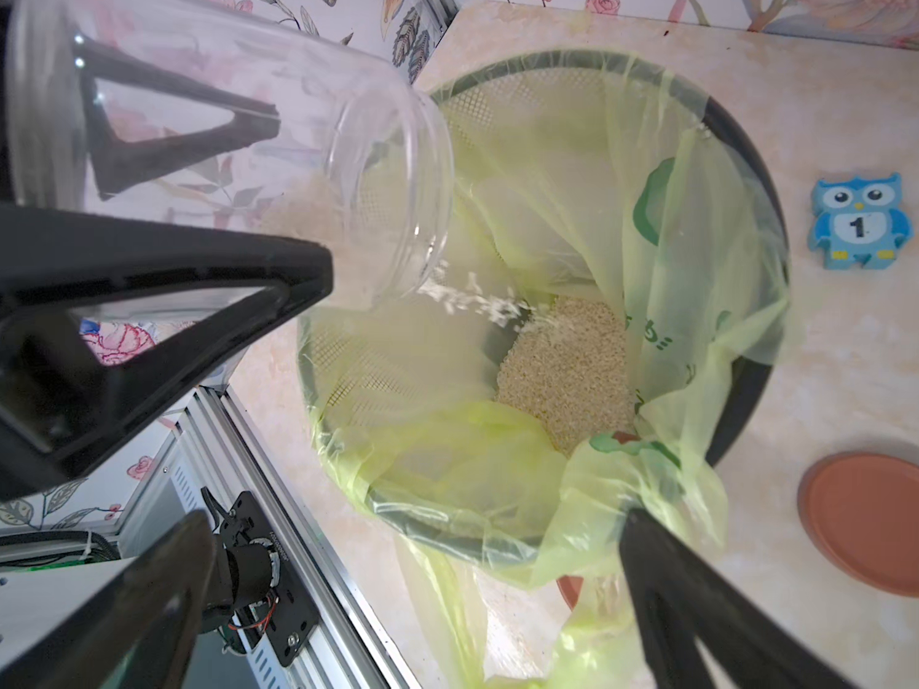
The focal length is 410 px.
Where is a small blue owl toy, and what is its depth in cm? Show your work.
Position in the image: (860, 232)
Edges: (854, 178), (863, 266)
Span in the image = √((863 − 854)² + (266 − 178)²) = 88 px
Actual span ≈ 6.7 cm
Depth = focal length × actual span ÷ span in the image = 410 × 6.7 ÷ 88 = 31.2 cm
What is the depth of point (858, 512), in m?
0.28
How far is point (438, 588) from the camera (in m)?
0.22
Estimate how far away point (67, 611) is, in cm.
31.5
